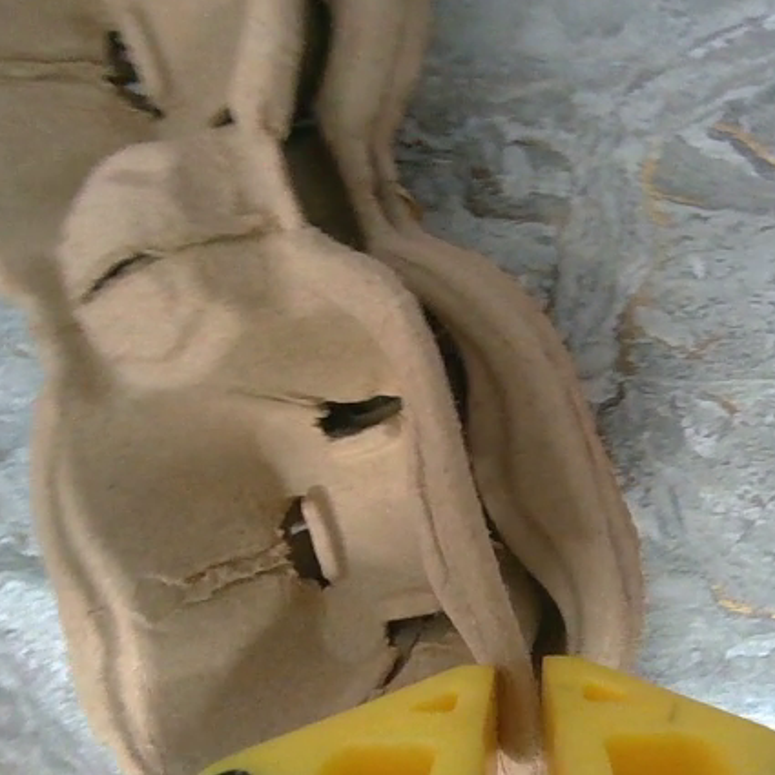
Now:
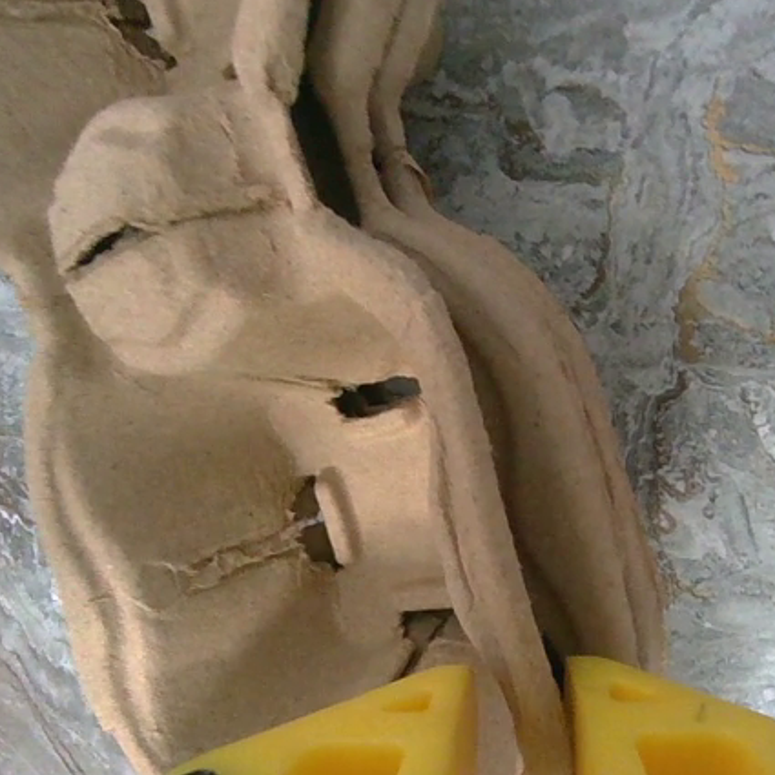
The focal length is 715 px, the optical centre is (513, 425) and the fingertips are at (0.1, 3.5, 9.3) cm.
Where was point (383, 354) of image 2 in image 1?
[366, 371]
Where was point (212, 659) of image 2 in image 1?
[204, 672]
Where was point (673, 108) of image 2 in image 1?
[614, 164]
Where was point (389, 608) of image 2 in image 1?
[374, 619]
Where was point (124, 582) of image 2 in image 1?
[122, 595]
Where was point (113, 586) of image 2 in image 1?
[111, 599]
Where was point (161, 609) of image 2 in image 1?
[156, 621]
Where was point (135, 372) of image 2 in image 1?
[136, 393]
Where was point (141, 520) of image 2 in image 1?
[138, 536]
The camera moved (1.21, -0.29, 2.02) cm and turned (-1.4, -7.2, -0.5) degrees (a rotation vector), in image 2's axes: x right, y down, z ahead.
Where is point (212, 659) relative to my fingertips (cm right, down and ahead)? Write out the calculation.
Same point in image 1: (204, 672)
Lens distortion: small
Corrected for the turn = (204, 672) rotated by (1.4, 7.2, 0.5) degrees = (306, 640)
Shift in x = 306 - 212 = 94 px
Pixels from centre = 306 - 513 = -207 px
Depth = (focal length * move right - pixels from centre * move ahead) / shift = (715 * 1.21 - (-207) * 2.02) / 94 = (865.15 - (-418.14)) / 94 = 1283.29 / 94 = 13.7 cm
Right of the camera = (x - centre x) * depth / focal length = (212 - 513) * 13.7 / 715 = -5.8 cm
Down from the camera = (y - centre y) * depth / focal length = (659 - 425) * 13.7 / 715 = 4.5 cm
Offset = (right, down, depth) - fingertips = (-5.8, 4.5, 13.7) - (0.1, 3.5, 9.3) = (-5.9, 1.0, 4.4) cm
Would the fingertips close on that exact spot? no
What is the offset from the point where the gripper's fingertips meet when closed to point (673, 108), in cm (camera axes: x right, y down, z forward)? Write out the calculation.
Same point in image 1: (614, 164)
Lens distortion: small
Corrected for the turn = (614, 164) rotated by (1.4, 7.2, 0.5) degrees = (712, 138)
Shift in x = 712 - 673 = 39 px
Pixels from centre = 712 - 513 = 199 px
Depth = (focal length * move right - pixels from centre * move ahead) / shift = (715 * 1.21 - 199 * 2.02) / 39 = (865.15 - 401.98) / 39 = 463.17 / 39 = 11.9 cm
Right of the camera = (x - centre x) * depth / focal length = (673 - 513) * 11.9 / 715 = 2.7 cm
Down from the camera = (y - centre y) * depth / focal length = (108 - 425) * 11.9 / 715 = -5.3 cm
Offset = (right, down, depth) - fingertips = (2.7, -5.3, 11.9) - (0.1, 3.5, 9.3) = (2.6, -8.8, 2.6) cm
Would the fingertips close on that exact spot? no
